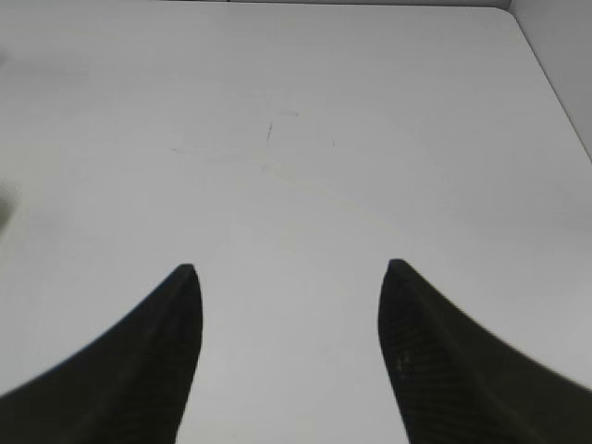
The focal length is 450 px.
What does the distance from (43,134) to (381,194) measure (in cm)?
34.1

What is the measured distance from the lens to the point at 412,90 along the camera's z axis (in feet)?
1.658

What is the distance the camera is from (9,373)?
317 mm

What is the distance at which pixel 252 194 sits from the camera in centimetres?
41.3

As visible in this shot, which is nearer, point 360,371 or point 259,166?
point 360,371

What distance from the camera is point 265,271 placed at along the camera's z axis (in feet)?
1.198

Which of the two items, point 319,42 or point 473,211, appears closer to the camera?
point 473,211

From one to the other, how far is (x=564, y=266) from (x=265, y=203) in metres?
0.252

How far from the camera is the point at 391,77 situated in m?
0.520

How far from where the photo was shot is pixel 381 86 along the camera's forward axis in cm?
51.0

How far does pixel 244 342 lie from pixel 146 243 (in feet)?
0.401

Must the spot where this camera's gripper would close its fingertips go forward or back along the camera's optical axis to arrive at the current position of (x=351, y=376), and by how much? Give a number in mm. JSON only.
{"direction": "forward", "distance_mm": 194}

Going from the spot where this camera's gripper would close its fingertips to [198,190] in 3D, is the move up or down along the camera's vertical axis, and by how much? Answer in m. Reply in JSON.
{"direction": "up", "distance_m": 0.039}

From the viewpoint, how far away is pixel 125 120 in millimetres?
473

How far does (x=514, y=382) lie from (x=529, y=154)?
0.429 meters

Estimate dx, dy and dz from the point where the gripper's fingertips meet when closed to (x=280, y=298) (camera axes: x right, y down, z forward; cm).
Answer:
(-1.2, 4.7, 23.0)

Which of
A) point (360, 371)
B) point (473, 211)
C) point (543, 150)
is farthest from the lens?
point (543, 150)

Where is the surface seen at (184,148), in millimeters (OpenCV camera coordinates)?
(-112, -56, 449)

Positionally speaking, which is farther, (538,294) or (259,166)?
(259,166)

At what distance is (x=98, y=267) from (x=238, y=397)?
15.6 centimetres

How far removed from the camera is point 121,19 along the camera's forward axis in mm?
589

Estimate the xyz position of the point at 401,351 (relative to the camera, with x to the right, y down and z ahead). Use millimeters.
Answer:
(24, 33, 104)

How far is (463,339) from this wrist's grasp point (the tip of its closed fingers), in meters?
0.049

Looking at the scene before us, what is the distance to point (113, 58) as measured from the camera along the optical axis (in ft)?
1.764

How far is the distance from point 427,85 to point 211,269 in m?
0.320

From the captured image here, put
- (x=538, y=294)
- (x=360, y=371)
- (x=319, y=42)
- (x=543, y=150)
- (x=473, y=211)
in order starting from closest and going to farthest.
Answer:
1. (x=360, y=371)
2. (x=538, y=294)
3. (x=473, y=211)
4. (x=543, y=150)
5. (x=319, y=42)

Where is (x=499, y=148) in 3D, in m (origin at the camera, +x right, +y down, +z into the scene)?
(0.199, -0.056, 0.450)
